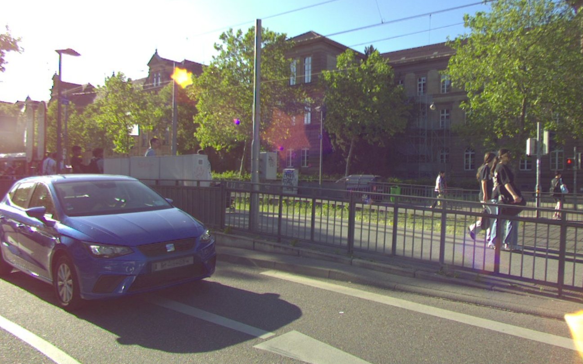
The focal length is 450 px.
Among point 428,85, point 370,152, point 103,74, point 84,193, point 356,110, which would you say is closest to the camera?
point 84,193

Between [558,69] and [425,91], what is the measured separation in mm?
32912

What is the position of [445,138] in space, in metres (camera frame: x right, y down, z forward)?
(18.68, -5.15, 53.11)

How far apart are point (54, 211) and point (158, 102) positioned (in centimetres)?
5724

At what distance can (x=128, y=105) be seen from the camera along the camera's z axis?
3131 cm

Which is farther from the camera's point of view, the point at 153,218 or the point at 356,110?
the point at 356,110

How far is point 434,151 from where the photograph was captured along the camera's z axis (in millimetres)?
54129

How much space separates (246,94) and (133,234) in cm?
4199

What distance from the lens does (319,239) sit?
8197 millimetres

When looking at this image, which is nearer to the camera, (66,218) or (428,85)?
(66,218)

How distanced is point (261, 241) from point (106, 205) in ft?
8.25

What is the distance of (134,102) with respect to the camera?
3322cm

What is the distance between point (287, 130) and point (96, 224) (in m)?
38.6

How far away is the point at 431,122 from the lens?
54414mm

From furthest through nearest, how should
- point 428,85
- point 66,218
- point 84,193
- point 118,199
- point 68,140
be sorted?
point 68,140 > point 428,85 > point 84,193 > point 118,199 > point 66,218

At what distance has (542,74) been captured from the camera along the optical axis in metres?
23.7

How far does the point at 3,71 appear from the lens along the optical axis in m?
28.3

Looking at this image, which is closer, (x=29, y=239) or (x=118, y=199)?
(x=29, y=239)

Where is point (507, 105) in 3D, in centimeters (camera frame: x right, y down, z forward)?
(1341, -464, 2685)

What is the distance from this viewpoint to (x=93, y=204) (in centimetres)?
700

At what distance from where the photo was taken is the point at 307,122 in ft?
165

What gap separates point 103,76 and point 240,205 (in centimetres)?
2282

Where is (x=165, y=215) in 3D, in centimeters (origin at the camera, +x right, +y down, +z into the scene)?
(-170, 43, 622)
